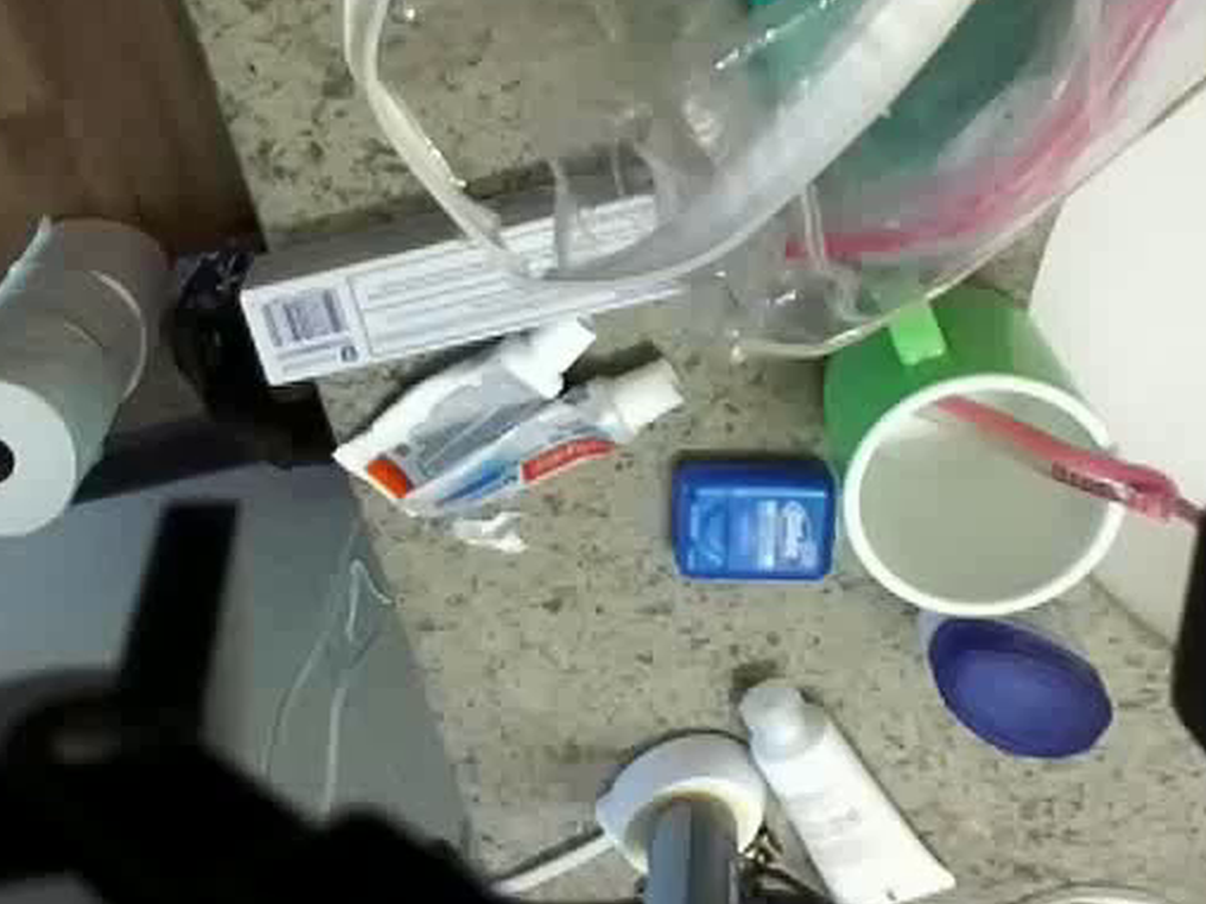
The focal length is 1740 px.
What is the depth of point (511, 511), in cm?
60.7
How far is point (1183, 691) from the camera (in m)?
0.16
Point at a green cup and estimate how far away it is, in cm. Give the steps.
Pixel: (974, 535)
Edge pixels: (847, 532), (1079, 399)
Apparent size = √((1079 - 847)² + (532 - 399)²) = 267 px
Actual size ≈ 7.3 cm
Distance = focal length × actual size / apparent size = 1740 × 7.3 / 267 = 47.6 cm
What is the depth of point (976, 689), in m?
0.55
